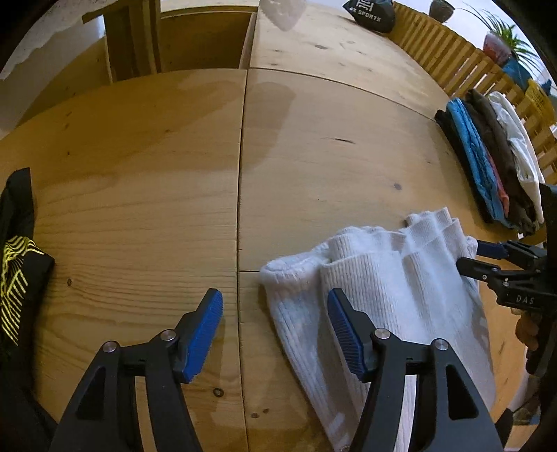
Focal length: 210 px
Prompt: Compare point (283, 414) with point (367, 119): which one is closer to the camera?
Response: point (283, 414)

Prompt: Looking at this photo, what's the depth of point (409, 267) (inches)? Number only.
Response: 5.8

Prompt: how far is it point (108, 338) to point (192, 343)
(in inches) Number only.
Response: 3.9

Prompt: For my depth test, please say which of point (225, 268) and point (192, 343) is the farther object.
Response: point (225, 268)

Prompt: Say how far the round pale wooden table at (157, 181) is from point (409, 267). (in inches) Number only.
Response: 8.4

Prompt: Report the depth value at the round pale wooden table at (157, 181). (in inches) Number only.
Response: 5.9

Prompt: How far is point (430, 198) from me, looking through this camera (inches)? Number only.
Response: 7.7

